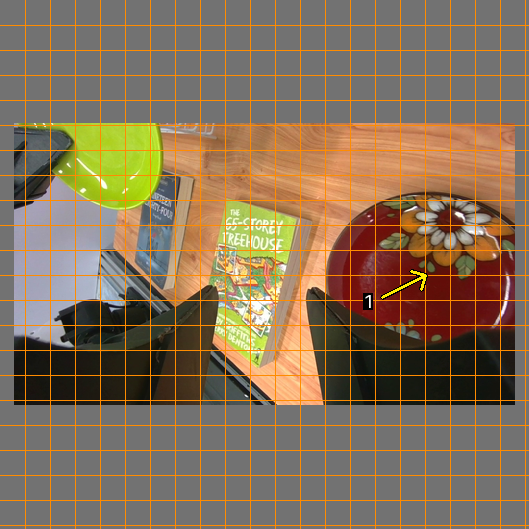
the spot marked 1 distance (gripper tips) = 6.4 inches
